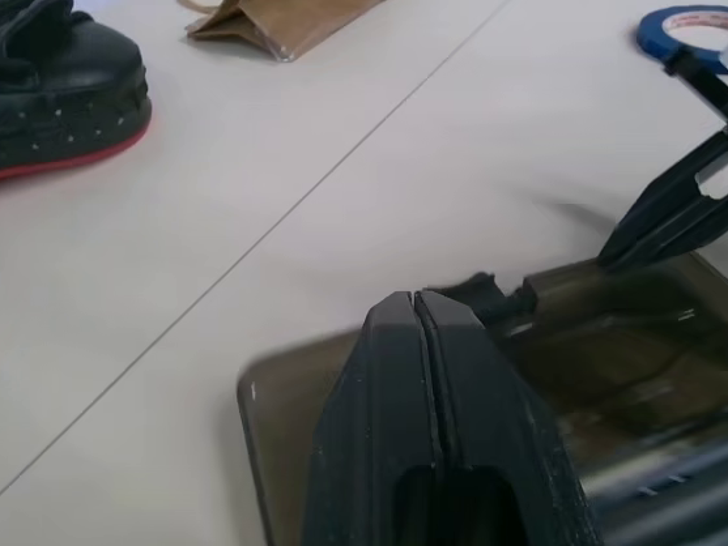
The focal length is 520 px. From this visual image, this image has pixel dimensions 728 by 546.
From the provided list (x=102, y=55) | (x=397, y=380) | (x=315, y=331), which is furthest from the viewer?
(x=102, y=55)

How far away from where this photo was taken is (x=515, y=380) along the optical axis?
0.221 ft

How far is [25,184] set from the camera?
0.325 metres

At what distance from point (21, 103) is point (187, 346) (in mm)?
185

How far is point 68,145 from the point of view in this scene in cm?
31.6

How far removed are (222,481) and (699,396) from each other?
0.175m

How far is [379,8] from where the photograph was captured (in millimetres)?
497

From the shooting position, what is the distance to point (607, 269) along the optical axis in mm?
223

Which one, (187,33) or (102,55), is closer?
(102,55)

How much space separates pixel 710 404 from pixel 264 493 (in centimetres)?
16.1

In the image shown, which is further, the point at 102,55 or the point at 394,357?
the point at 102,55

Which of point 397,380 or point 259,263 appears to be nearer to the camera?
point 397,380

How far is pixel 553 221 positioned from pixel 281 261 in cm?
13.6

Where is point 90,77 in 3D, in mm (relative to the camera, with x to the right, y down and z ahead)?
(-165, -118, 307)

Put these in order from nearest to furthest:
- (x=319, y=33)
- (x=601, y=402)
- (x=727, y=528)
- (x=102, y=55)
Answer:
(x=727, y=528)
(x=601, y=402)
(x=102, y=55)
(x=319, y=33)

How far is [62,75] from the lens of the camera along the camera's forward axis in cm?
29.7

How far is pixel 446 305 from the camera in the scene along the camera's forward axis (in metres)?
0.083

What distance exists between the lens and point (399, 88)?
1.242 ft

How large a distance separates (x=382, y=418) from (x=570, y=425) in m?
0.145

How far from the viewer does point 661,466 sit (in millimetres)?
167

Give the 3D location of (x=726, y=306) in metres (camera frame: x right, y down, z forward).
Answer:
(0.149, 0.014, 0.209)

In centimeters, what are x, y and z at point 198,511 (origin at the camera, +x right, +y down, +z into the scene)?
(-5.6, 8.1, 17.4)

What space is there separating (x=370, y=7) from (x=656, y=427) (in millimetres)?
457
